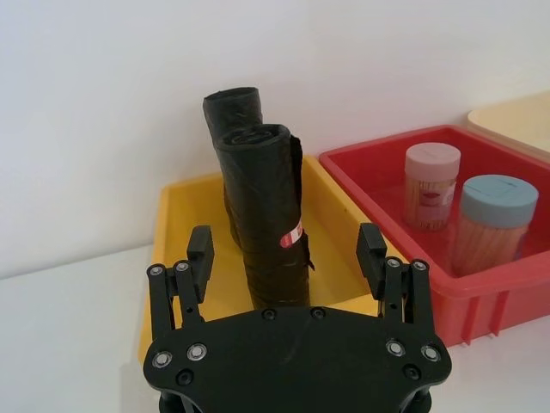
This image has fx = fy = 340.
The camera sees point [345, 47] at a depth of 36.4 centimetres.
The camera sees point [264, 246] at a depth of 24.4 centimetres.
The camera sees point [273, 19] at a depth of 33.1 centimetres.
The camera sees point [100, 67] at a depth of 31.8 centimetres.
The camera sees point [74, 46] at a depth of 30.4 centimetres.
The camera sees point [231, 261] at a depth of 38.1 centimetres.
